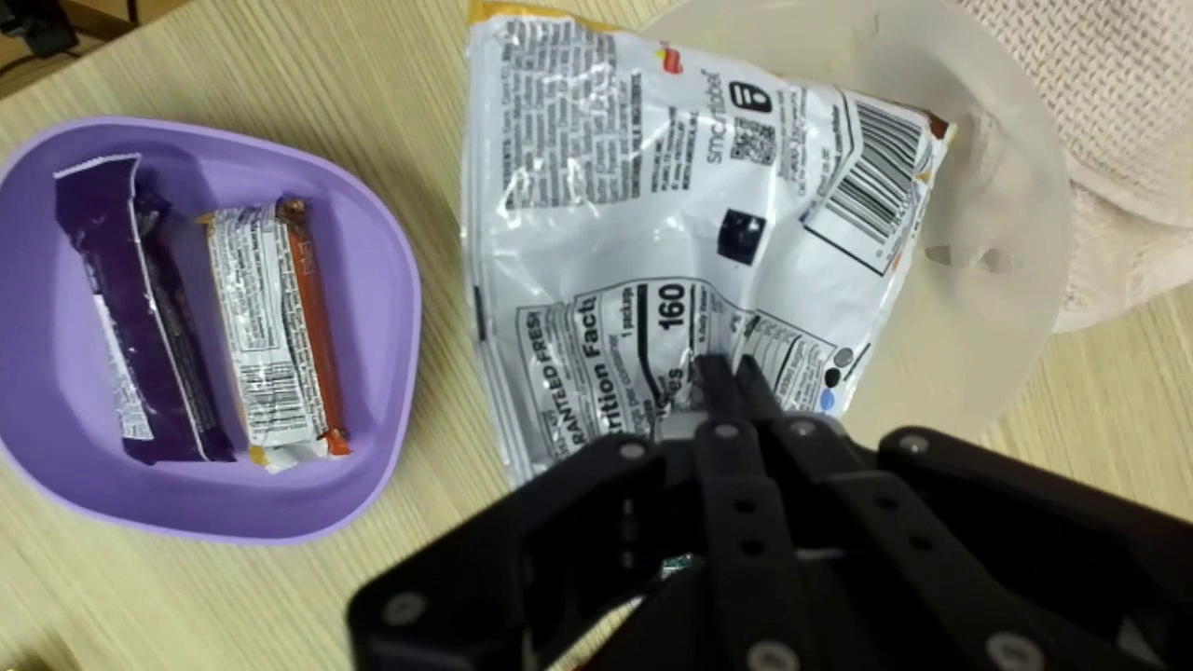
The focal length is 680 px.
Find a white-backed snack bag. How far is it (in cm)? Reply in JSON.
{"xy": [697, 192], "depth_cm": 15.4}
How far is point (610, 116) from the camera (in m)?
0.152
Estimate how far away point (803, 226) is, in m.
0.158
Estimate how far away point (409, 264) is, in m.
0.292
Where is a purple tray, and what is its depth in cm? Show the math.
Position in the image: (217, 501)
Opposite edges: (181, 535), (222, 131)
Apparent size = sqrt((222 - 181)^2 + (535 - 131)^2) = 406 px
Physical size: about 18.5 cm
Depth = focal length * physical size / apparent size = 680 * 18.5 / 406 = 31.0 cm
